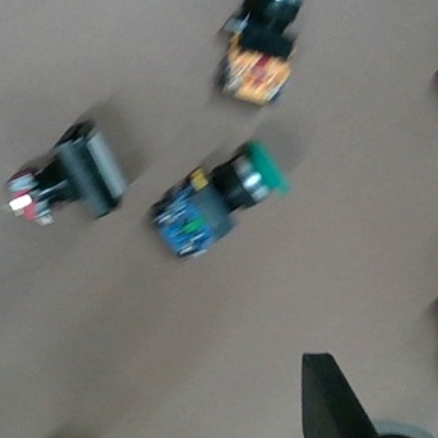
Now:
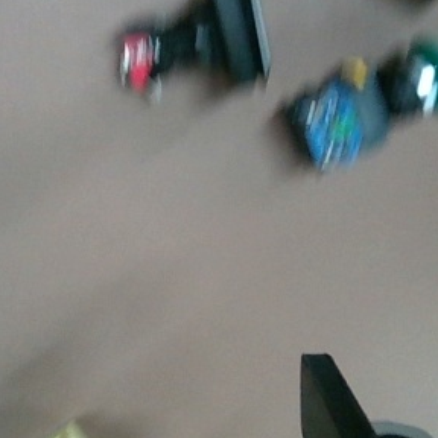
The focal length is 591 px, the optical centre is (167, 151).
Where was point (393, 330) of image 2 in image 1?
[295, 358]
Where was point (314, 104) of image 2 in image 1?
[165, 212]
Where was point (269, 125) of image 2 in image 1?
[147, 223]
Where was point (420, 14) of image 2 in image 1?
[255, 114]
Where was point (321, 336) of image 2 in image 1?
[233, 371]
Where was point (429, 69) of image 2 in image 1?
[251, 167]
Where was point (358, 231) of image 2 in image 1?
[243, 288]
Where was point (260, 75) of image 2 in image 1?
[112, 203]
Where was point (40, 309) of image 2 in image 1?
[3, 381]
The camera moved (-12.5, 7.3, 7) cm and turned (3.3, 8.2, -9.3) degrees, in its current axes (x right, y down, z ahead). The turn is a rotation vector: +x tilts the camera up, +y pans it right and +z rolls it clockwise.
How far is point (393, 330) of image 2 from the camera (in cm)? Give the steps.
Match in image 1: (295, 358)
Lens distortion: small
Corrected for the turn = (295, 358) rotated by (-3.3, -8.2, 9.3) degrees = (173, 405)
Shift in x = 173 - 393 = -220 px
Pixels from centre = 173 - 167 = 6 px
Depth = (focal length * move right - pixels from centre * move ahead) / shift = (591 * (-12.5) - 6 * 7) / (-220) = (-7387.5 - 42) / (-220) = -7429.5 / (-220) = 33.8 cm
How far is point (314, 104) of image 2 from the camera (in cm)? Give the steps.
Match in image 1: (165, 212)
Lens distortion: small
Corrected for the turn = (165, 212) rotated by (-3.3, -8.2, 9.3) degrees = (67, 239)
Shift in x = 67 - 314 = -247 px
Pixels from centre = 67 - 167 = -100 px
Depth = (focal length * move right - pixels from centre * move ahead) / shift = (591 * (-12.5) - (-100) * 7) / (-247) = (-7387.5 - (-700)) / (-247) = -6687.5 / (-247) = 27.1 cm
